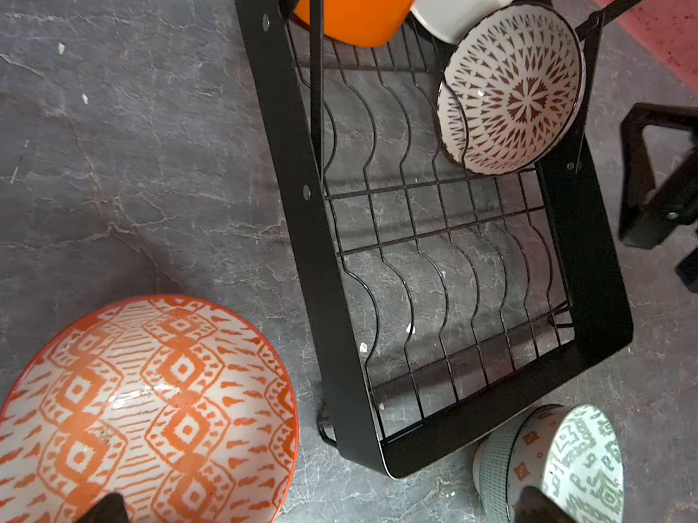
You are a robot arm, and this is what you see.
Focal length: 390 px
**In a selfie-style mirrored version of this photo, is the orange-patterned bowl near (150, 408) on the left side?
a) yes
b) no**
b) no

**If a grasp were aimed at the exact centre of this view, on which side of the orange-patterned bowl near (150, 408) would the gripper close, left or right?
a) right
b) left**
a) right

